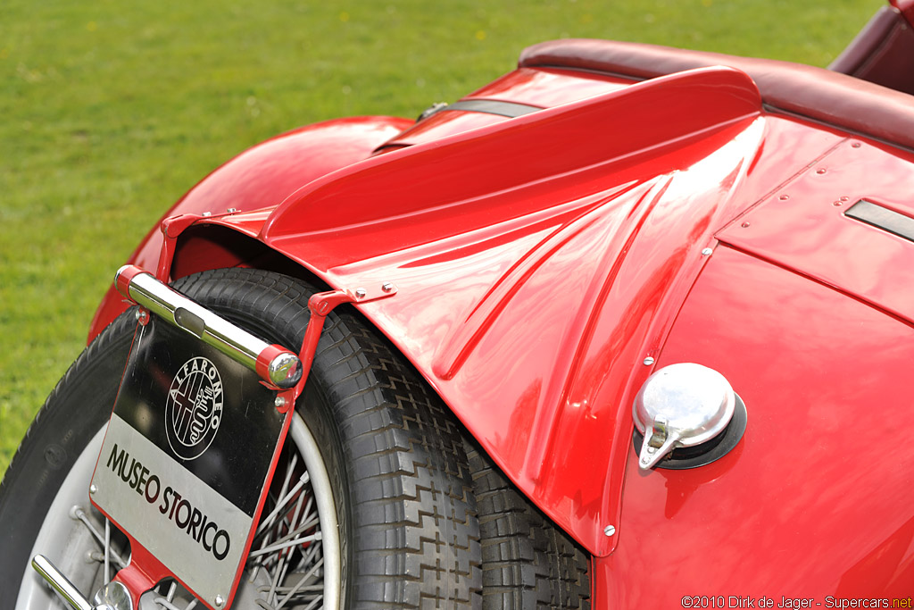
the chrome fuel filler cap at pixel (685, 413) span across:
0.11 m
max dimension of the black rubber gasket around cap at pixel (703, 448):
0.11 m
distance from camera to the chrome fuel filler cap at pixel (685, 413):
1.32 m
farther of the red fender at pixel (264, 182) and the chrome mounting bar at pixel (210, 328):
the red fender
